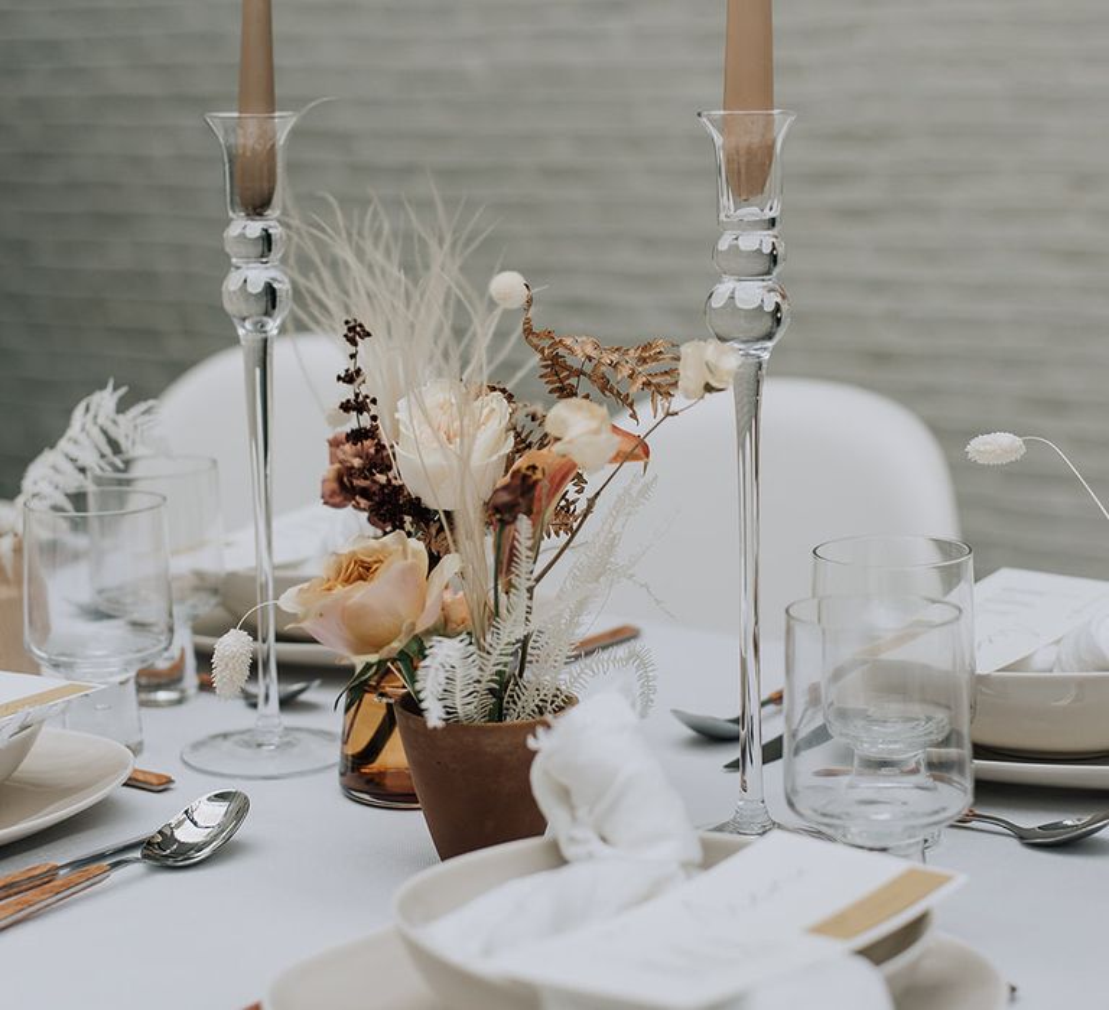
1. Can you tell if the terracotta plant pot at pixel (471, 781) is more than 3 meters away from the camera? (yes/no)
No.
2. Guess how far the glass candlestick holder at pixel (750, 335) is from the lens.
1.23 meters.
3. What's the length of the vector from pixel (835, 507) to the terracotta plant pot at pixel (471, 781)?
0.79 meters.
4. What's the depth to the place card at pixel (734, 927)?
0.98 meters.
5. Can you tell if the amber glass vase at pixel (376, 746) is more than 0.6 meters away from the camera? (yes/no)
Yes.
